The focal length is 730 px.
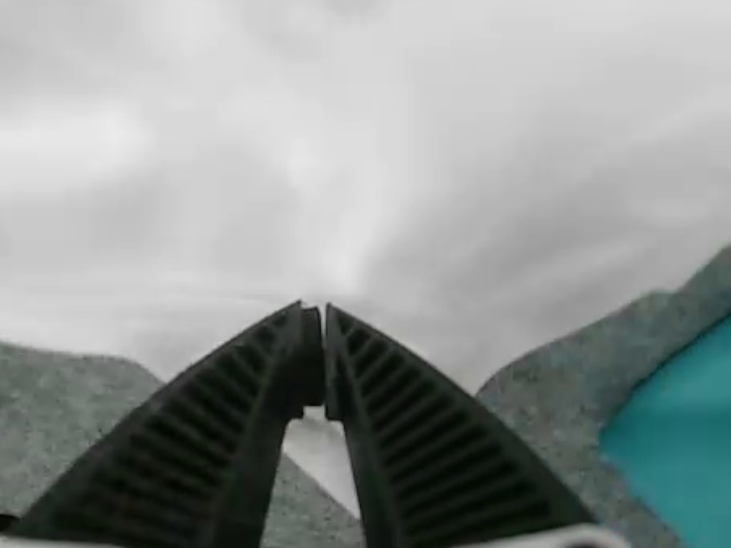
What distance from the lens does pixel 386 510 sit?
9.0 cm

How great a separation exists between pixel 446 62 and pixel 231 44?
0.127 feet

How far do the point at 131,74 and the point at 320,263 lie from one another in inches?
2.11

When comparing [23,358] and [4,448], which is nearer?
[23,358]

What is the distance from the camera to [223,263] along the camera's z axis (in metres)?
0.17

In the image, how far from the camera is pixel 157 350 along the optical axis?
0.18 m

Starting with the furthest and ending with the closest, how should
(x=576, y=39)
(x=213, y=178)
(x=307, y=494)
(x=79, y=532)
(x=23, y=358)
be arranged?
(x=307, y=494) > (x=23, y=358) > (x=213, y=178) > (x=576, y=39) > (x=79, y=532)

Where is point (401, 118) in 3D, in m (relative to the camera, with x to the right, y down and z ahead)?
(0.007, -0.029, 0.136)

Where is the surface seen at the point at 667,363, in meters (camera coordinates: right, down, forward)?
(0.067, 0.020, 0.165)

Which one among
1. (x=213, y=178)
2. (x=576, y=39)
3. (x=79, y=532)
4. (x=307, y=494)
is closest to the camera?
(x=79, y=532)

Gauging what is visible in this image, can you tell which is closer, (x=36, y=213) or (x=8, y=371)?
(x=36, y=213)

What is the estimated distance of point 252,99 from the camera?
0.450ft

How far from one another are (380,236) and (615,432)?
0.235 feet

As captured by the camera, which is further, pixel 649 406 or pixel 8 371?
pixel 8 371

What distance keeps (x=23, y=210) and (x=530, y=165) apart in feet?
0.36

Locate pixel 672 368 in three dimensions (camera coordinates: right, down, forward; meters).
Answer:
(0.067, 0.020, 0.162)

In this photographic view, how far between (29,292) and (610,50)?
14.3cm

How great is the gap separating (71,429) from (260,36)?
14.4 centimetres

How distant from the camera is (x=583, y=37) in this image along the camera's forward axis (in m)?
0.12

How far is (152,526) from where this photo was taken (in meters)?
0.09

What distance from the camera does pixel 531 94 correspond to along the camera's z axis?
0.13 metres

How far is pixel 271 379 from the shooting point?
111mm

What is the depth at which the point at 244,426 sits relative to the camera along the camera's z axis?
0.10m
